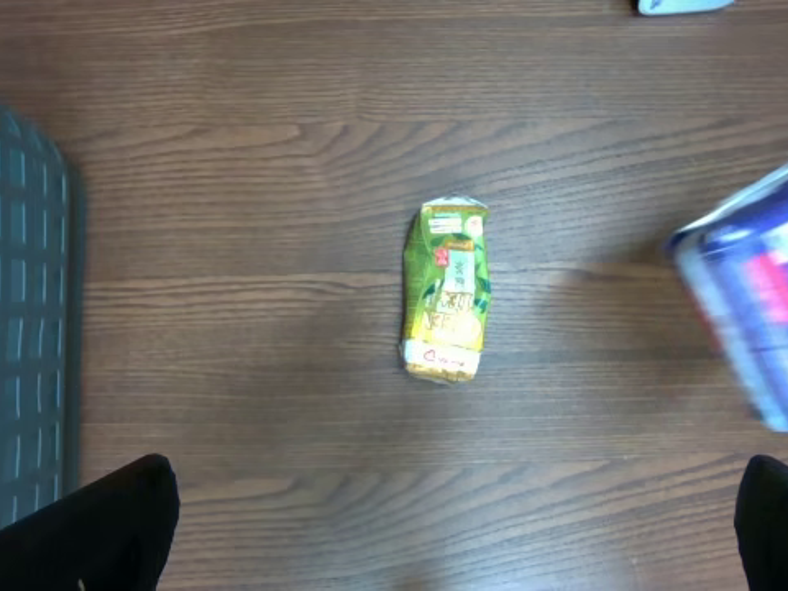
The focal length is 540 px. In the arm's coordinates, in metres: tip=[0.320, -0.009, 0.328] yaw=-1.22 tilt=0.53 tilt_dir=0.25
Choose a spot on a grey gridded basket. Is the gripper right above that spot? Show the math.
Grey gridded basket: pixel (2, 202)
Going straight down, the gripper lands at: (418, 371)
Error right in the image ≈ -0.262 m
Error up in the image ≈ 0.105 m
Image right, in the arm's axes = (cos(yaw), sin(yaw)) = (cos(-1.22), sin(-1.22)) = (0.344, -0.939)
Image up, in the arm's axes = (-sin(yaw), cos(yaw)) = (0.939, 0.344)
Move = error right × image right + error up × image up = -0.262 × (0.344, -0.939) + 0.105 × (0.939, 0.344) = (0.008, 0.282) m
Target = tip + move = (0.320, -0.009) + (0.008, 0.282) = (0.328, 0.273) m
Length of the move = √(0.008² + 0.282²) = 0.282 m
Lined up (within 0.02 m)? 0.282 ≥ 0.02, so no
